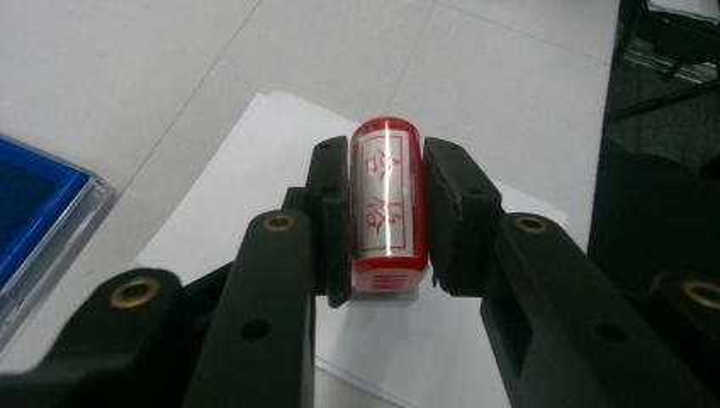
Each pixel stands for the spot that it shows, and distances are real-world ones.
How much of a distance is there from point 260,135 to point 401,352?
0.114 meters

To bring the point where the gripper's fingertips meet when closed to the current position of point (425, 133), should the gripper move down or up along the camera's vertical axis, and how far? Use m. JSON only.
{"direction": "up", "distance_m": 0.030}

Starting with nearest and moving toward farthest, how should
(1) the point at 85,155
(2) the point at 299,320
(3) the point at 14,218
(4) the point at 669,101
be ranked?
(2) the point at 299,320 < (3) the point at 14,218 < (1) the point at 85,155 < (4) the point at 669,101

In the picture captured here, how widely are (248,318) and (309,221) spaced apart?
0.096 ft

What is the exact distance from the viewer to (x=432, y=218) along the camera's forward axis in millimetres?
99

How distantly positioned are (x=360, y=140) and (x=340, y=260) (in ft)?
0.125

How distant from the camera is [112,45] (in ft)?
0.622

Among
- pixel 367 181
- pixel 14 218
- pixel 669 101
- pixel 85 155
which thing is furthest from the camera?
pixel 669 101

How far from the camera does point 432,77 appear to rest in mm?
197

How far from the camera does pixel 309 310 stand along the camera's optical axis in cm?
6.2

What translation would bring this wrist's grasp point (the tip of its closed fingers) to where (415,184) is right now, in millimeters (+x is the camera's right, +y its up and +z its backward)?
(11, 1, 5)

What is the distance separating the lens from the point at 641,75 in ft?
3.869

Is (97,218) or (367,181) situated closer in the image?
(367,181)

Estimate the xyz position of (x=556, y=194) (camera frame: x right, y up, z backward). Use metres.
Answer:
(0.094, 0.005, -0.176)

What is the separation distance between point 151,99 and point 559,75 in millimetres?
216

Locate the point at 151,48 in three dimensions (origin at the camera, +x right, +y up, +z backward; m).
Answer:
(-0.108, 0.081, -0.190)

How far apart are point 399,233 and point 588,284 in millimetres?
45

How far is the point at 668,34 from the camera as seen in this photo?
2.030 feet

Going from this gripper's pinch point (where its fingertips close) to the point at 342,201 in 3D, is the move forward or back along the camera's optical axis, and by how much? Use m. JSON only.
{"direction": "back", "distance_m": 0.023}

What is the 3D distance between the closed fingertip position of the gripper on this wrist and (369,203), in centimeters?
0.9

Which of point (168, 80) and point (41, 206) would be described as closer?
point (41, 206)

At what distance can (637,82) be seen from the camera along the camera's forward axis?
3.826 ft

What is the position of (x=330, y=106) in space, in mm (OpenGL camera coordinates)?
(-15, 49, -184)

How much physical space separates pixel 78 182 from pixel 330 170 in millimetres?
114

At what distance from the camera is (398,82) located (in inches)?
7.63

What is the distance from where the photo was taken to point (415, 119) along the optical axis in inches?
7.30
